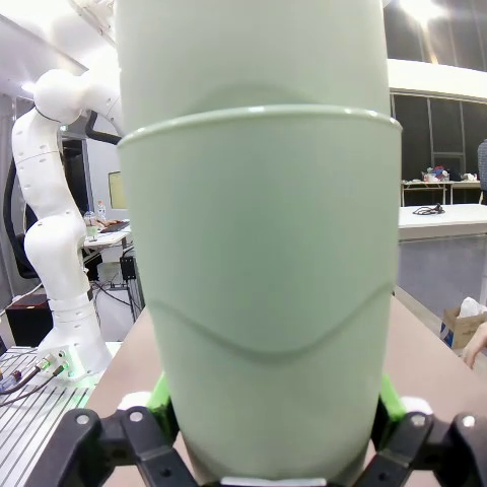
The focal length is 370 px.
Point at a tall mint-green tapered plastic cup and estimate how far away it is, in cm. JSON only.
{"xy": [266, 220], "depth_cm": 6.6}
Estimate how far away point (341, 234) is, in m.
0.069
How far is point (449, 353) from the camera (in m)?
0.471
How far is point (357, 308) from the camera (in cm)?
7.5
